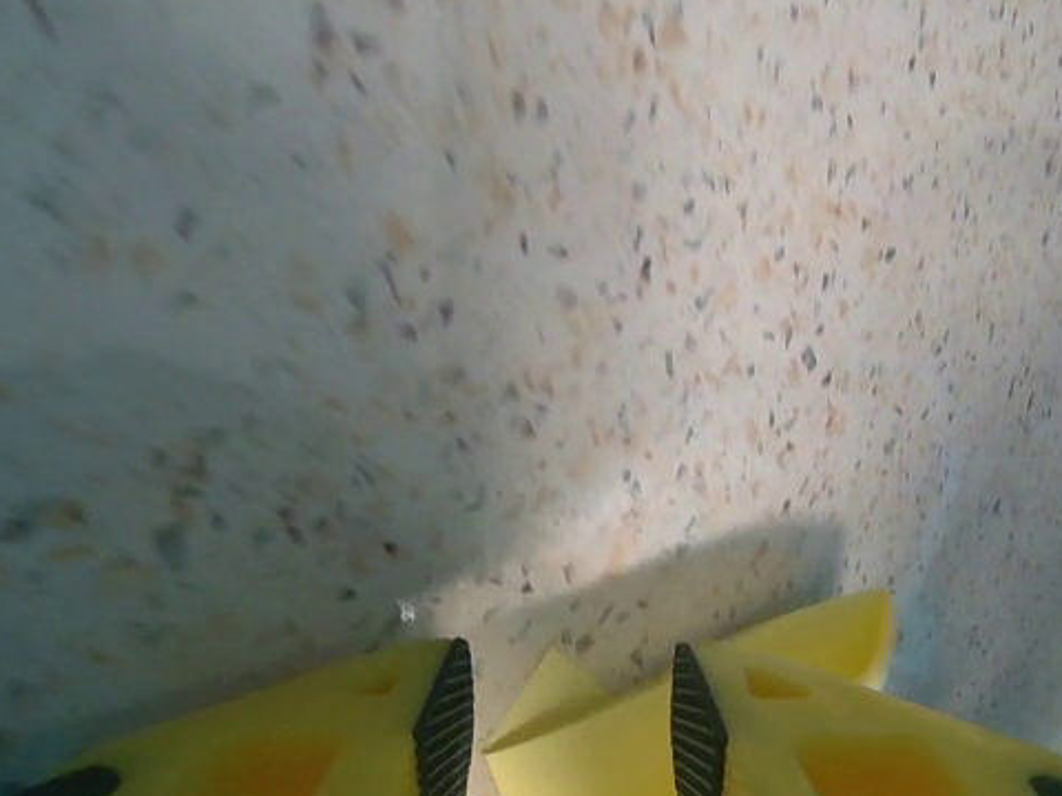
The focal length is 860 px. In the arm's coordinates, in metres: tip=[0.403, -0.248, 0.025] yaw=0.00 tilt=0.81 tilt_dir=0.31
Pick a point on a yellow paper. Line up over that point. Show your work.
Yellow paper: at (582, 788)
Where the gripper would land: (490, 632)
Error right in the image ~ 0.012 m
Error up in the image ~ -0.027 m
Image right, in the arm's axes = (cos(yaw), sin(yaw)) = (cos(0.00), sin(0.00)) = (1.000, 0.000)
Image up, in the arm's axes = (-sin(yaw), cos(yaw)) = (0.000, 1.000)
Move = error right * image right + error up * image up = 0.012 * (1.000, 0.000) + (-0.027) * (0.000, 1.000) = (0.012, -0.027) m
Goal = tip + move = (0.403, -0.248) + (0.012, -0.027) = (0.415, -0.275) m
Distance to move = sqrt(0.012**2 + (-0.027)**2) = 0.030 m
Lined up before moving (within 0.02 m)? 0.030 >= 0.02, so no
